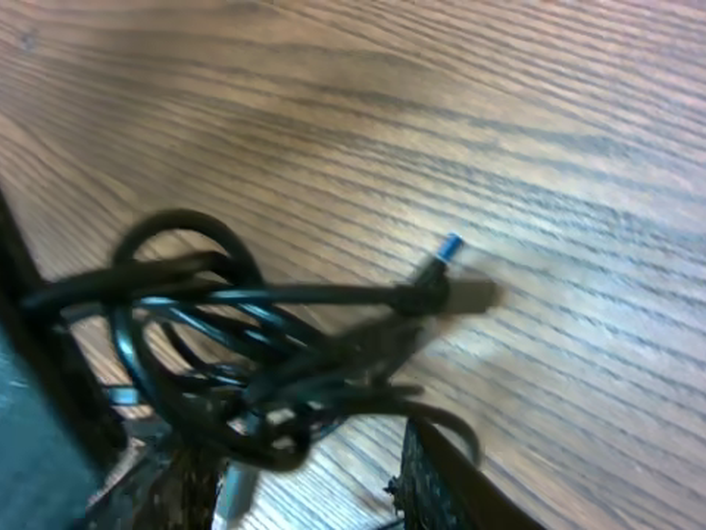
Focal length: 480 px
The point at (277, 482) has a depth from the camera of 210 millimetres.
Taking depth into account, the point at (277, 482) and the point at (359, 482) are 38 millimetres apart.
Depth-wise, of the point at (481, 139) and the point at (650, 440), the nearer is the point at (650, 440).
